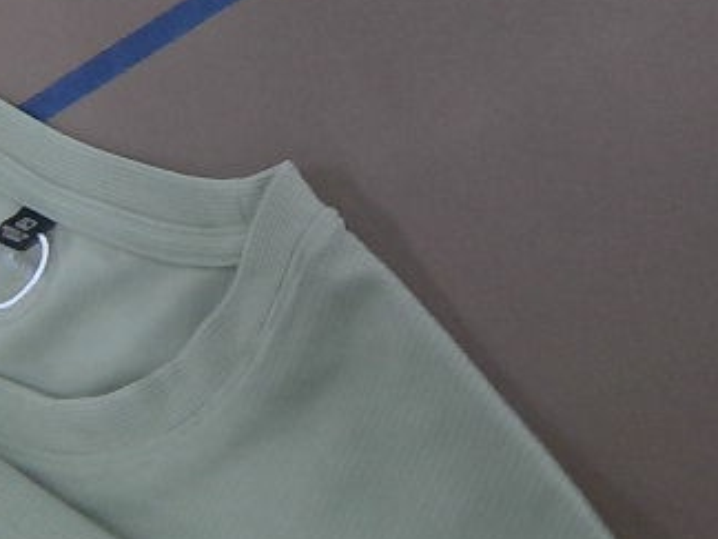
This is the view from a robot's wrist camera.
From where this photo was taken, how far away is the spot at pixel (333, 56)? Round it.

30 centimetres.

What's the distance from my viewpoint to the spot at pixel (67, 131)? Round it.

34 centimetres.

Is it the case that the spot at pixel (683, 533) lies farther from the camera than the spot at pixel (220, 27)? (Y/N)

N.

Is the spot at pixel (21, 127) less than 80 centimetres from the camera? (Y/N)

Y.

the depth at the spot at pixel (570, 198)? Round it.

28 centimetres.

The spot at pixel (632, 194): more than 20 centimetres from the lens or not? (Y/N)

Y.

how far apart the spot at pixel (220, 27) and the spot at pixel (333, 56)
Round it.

4 centimetres.

